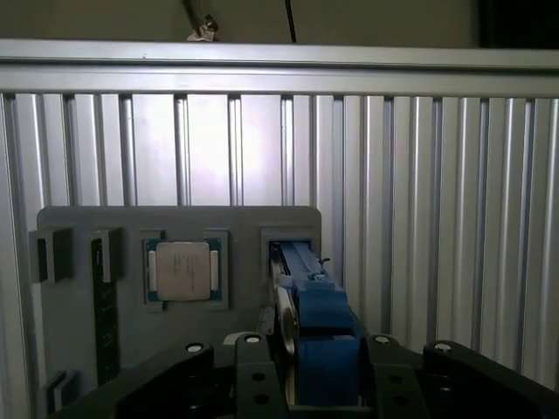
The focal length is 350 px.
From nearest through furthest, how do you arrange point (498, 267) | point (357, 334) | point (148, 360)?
point (148, 360)
point (357, 334)
point (498, 267)

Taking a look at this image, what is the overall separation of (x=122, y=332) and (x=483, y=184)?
0.307 meters

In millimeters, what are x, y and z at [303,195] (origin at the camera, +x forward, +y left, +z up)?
(267, -18, 14)

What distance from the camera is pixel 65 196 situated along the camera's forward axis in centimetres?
24.9

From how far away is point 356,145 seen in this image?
26.8cm

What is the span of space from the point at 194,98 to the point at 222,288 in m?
0.141

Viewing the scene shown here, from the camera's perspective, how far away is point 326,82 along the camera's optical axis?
26.0 centimetres

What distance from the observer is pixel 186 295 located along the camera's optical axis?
0.245 metres

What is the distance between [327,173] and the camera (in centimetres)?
26.7

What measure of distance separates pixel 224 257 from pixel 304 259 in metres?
0.079

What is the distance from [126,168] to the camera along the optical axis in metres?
0.253

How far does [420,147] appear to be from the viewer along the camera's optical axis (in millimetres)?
273

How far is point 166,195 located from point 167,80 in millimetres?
83

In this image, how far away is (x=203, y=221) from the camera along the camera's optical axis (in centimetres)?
25.2

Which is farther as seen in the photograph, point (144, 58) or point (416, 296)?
point (416, 296)

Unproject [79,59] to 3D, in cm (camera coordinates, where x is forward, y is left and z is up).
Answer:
(23.9, 14.1, 10.8)

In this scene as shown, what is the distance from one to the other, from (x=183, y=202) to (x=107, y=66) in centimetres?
11.0

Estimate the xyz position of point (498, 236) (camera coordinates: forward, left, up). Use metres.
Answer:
(0.287, -0.183, -0.019)

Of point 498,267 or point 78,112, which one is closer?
point 78,112

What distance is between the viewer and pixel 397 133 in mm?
271

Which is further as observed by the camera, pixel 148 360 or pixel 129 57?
pixel 129 57

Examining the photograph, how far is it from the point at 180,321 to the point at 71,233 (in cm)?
10.1

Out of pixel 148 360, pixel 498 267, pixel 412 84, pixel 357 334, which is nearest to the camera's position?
pixel 148 360
